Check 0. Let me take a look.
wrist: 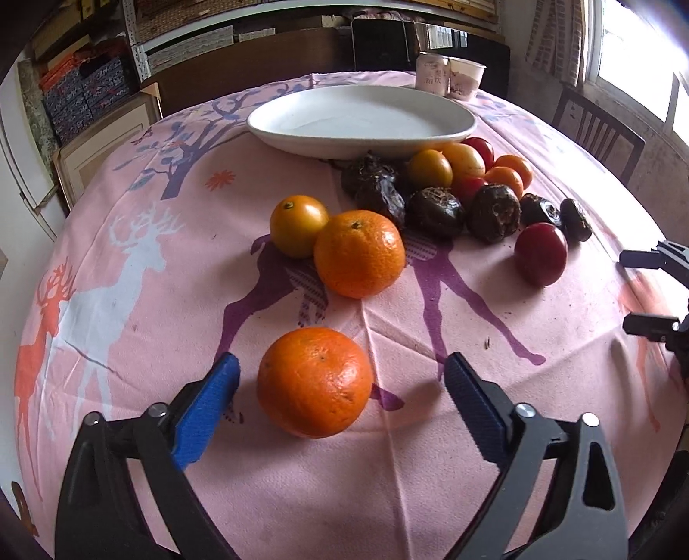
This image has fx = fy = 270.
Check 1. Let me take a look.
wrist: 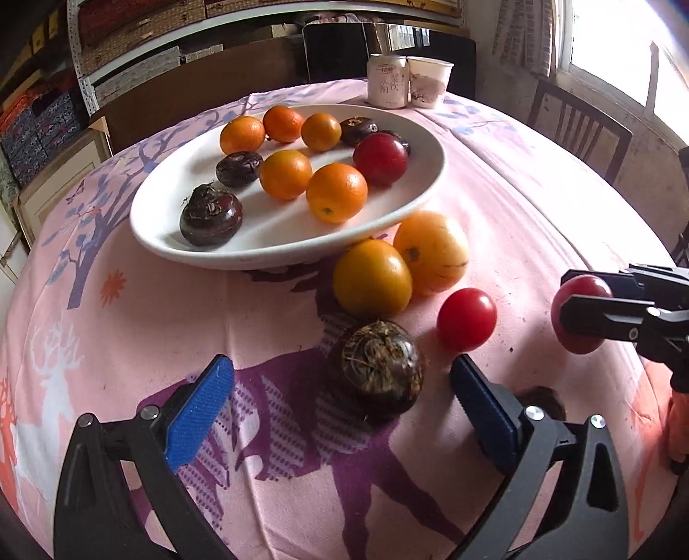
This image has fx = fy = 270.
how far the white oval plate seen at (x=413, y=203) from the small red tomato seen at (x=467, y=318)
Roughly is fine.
Roughly 6 cm.

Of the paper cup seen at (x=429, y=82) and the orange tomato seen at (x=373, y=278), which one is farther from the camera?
The paper cup.

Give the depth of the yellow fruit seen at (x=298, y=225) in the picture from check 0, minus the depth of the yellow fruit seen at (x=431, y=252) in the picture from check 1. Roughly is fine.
2 cm.

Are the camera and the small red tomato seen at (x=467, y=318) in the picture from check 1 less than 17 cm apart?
Yes.

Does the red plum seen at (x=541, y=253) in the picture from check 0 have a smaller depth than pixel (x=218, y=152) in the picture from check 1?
Yes.

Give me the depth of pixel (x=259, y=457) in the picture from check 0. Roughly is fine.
Roughly 10 cm.

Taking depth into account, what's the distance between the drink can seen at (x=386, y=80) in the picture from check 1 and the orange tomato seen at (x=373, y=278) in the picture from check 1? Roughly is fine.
Roughly 35 cm.

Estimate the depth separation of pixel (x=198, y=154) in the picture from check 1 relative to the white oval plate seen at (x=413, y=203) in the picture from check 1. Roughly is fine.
Roughly 10 cm.

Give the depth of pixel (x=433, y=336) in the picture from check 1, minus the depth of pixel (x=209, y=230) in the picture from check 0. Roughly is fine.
-6 cm.

